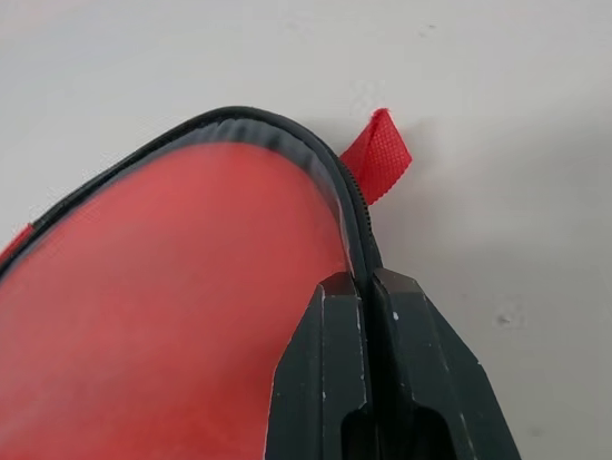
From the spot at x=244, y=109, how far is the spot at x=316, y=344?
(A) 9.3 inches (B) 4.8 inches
B
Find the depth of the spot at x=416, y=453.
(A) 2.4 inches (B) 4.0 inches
A
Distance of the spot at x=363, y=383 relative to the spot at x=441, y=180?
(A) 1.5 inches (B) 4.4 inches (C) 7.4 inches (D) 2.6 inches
B
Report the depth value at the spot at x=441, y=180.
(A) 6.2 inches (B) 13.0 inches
A
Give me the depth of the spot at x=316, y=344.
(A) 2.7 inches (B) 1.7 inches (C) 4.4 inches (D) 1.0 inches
A
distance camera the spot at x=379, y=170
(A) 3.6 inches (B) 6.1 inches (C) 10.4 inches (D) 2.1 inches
B
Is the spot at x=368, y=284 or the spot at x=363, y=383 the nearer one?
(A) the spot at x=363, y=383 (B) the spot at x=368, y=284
A
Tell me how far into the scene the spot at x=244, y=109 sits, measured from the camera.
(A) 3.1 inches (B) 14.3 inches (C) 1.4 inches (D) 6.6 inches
D
